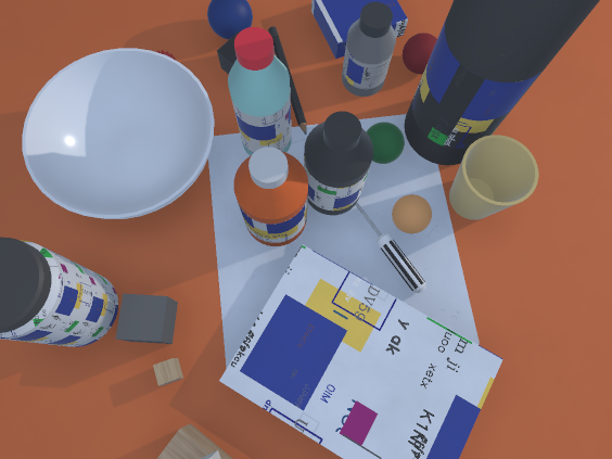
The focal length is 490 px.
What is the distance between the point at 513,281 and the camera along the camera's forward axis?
0.483 metres

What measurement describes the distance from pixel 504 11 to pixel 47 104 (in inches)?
16.21

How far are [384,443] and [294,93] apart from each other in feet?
1.176

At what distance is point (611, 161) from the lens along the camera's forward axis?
0.522m

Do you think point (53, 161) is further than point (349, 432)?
Yes

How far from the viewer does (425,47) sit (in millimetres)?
510

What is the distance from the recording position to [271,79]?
15.53 inches

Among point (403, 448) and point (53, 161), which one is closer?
point (403, 448)

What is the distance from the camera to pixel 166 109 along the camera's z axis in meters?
0.517

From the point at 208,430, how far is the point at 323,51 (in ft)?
1.363

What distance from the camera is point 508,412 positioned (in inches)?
17.67

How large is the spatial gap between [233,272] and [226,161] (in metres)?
0.121

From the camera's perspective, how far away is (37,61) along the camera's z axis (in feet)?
1.794

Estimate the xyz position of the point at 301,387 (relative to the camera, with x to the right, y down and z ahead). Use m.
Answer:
(-0.004, 0.140, 0.433)

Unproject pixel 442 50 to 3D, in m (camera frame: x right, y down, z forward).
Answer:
(0.110, -0.144, 0.390)

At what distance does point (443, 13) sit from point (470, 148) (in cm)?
22.5

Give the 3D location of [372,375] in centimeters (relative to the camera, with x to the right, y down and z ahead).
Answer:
(6.0, 13.1, 43.6)

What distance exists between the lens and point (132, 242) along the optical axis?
0.490m

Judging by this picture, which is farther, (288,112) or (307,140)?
(288,112)

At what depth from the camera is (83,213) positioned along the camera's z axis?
1.415 ft

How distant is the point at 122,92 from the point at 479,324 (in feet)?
1.420
